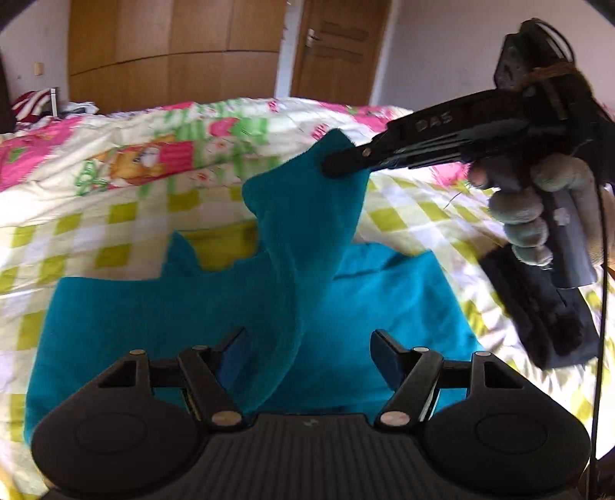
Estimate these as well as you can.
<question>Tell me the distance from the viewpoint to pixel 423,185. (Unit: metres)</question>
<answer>about 0.589 metres</answer>
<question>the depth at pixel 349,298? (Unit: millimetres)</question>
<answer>about 333 millimetres</answer>
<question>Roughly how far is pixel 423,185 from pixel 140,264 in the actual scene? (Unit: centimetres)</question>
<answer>about 57.2 centimetres</answer>
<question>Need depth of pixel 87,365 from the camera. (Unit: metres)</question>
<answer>about 0.203 metres</answer>
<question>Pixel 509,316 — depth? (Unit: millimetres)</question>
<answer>about 351 millimetres</answer>
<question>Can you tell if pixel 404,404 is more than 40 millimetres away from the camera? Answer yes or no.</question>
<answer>yes</answer>
